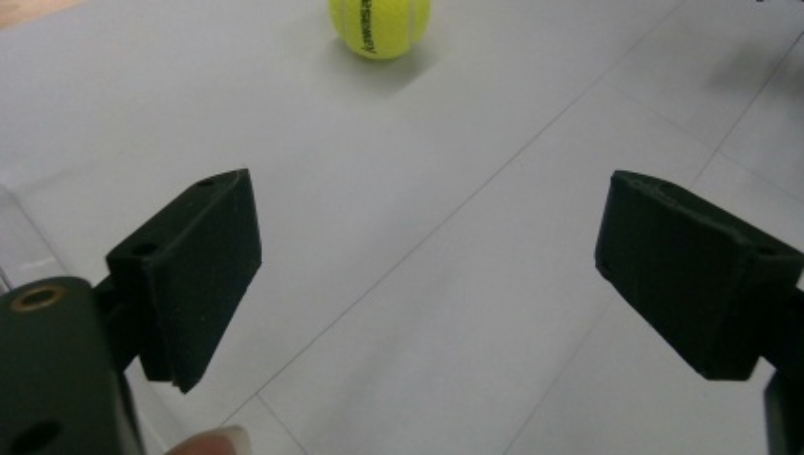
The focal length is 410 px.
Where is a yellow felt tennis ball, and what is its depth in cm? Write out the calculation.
Location: (380, 25)
Opposite edges: (336, 29), (423, 29)
Size in the image = 423 - 336 = 87 px
True size ≈ 5.5 cm
Depth = focal length * true size / size in the image = 410 * 5.5 / 87 = 25.9 cm
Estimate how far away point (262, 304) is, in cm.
18.9
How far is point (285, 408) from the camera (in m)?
0.17
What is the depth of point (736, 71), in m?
0.33
